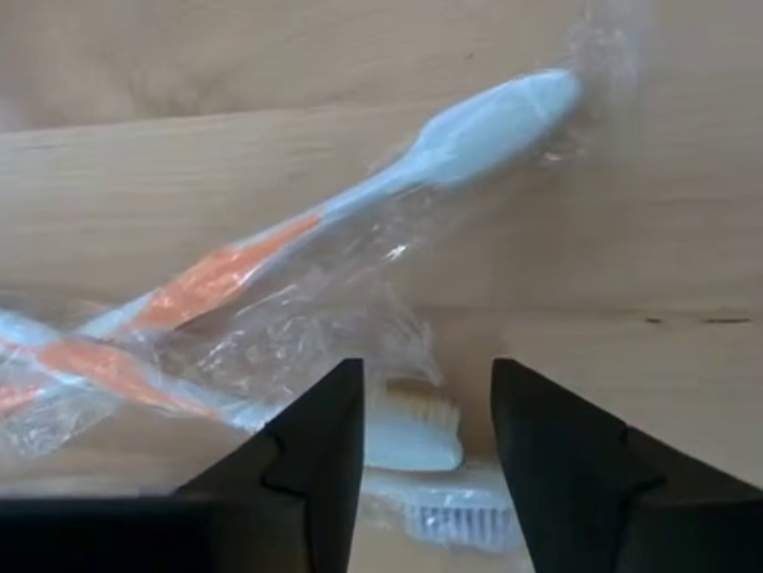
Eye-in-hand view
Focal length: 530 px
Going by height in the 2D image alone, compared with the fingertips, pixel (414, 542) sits lower.
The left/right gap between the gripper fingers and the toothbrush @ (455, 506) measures 6 mm to the right.
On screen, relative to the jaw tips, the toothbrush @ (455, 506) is lower.
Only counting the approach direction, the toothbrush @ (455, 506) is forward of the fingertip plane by 5 mm.
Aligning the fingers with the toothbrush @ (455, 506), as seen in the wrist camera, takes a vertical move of 37 mm down.
